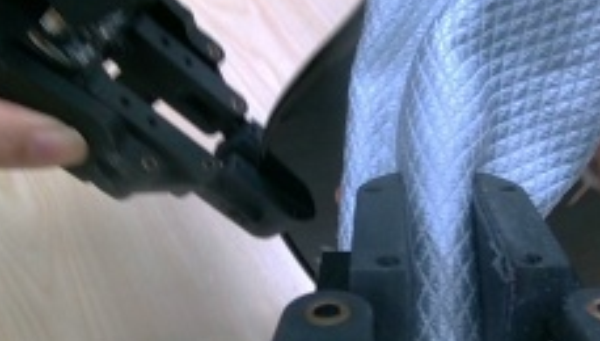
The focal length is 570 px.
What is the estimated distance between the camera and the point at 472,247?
83mm

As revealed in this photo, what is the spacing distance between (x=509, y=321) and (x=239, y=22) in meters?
0.380

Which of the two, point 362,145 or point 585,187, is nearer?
point 362,145

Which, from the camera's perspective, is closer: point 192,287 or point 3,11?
point 3,11

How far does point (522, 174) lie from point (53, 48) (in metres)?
0.136

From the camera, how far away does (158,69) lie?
213 millimetres

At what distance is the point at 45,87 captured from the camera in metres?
0.168

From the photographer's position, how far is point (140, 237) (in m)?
0.334

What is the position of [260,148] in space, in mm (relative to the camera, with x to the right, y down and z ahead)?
(-13, -8, 214)

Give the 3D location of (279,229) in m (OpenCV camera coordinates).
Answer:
(-0.007, 0.023, 0.222)

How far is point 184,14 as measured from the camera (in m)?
0.219

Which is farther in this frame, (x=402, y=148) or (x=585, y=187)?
(x=585, y=187)

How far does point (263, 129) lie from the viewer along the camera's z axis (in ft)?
0.750

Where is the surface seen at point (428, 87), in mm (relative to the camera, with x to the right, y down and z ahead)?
(21, -13, 91)

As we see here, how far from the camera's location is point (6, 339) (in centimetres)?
31.1

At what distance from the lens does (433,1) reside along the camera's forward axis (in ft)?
0.325

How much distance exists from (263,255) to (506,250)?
0.257 m

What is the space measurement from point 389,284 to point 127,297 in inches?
10.67

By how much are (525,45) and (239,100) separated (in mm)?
149

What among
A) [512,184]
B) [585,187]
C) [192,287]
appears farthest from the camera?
[192,287]

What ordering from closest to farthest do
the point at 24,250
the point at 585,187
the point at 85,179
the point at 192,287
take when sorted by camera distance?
the point at 585,187
the point at 85,179
the point at 192,287
the point at 24,250

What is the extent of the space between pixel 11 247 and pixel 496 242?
32.4 cm

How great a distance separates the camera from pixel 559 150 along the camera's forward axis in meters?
0.097
